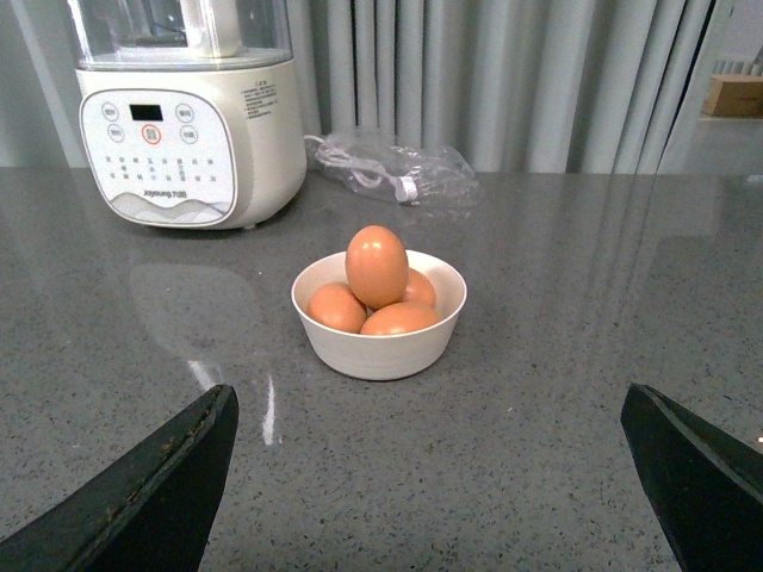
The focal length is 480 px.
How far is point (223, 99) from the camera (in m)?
0.43
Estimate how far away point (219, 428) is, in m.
0.09
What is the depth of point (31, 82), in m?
0.70
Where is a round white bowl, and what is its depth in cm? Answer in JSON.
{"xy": [379, 350], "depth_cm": 28.5}
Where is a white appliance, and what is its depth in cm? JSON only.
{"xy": [180, 132], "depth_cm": 43.5}
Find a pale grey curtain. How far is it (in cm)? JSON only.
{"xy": [537, 84], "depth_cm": 67.8}
